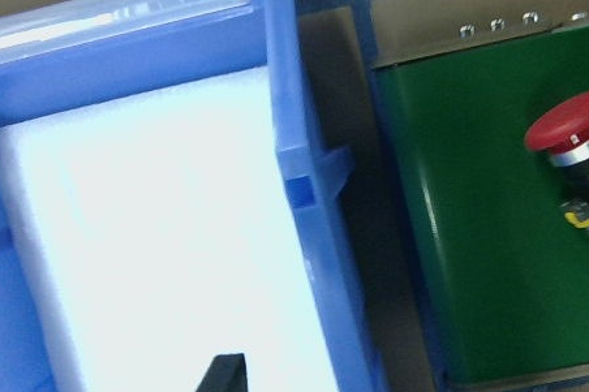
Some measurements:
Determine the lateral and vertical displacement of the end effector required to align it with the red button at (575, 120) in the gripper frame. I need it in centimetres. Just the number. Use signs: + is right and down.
6.8, -5.9
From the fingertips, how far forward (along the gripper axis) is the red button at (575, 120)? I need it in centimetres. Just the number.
9.5
